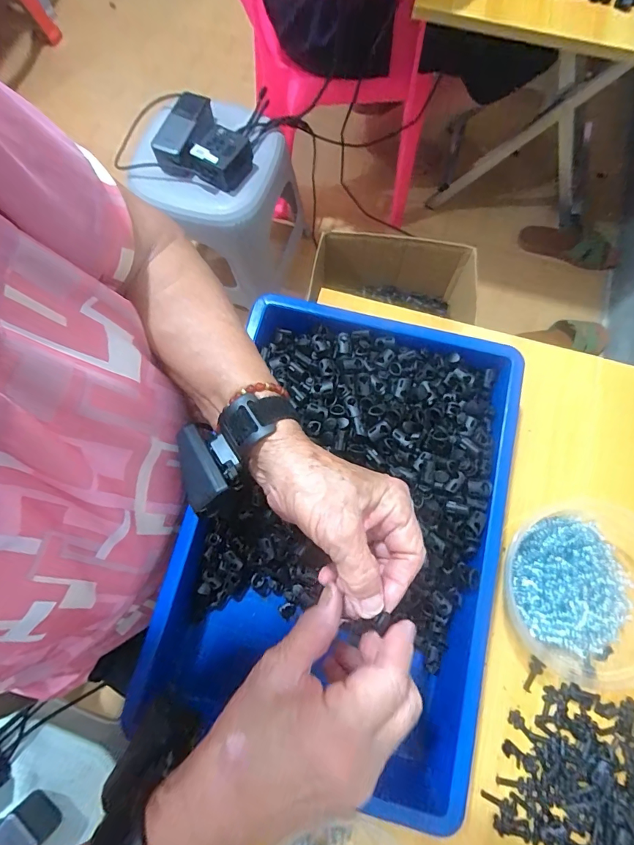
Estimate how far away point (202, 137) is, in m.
0.672
